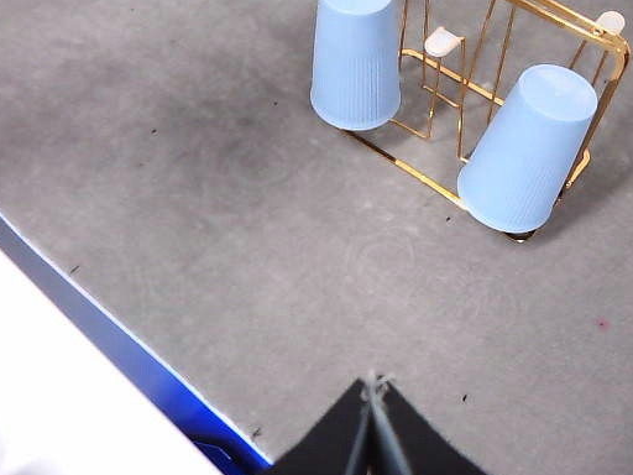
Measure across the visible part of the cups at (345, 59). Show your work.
Physical size: about 6.9 cm
Opposite edges: (313, 59), (398, 59)
Size in pixels = 398 - 313 = 85 px
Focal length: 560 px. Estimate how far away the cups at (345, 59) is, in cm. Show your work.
Depth = focal length * physical size / size in pixels = 560 * 6.9 / 85 = 45.5 cm
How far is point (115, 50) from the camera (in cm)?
58.2
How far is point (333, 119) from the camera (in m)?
0.486
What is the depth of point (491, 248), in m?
0.490
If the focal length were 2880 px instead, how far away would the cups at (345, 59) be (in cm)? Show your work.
Depth = focal length * physical size / size in pixels = 2880 * 6.9 / 85 = 233.8 cm
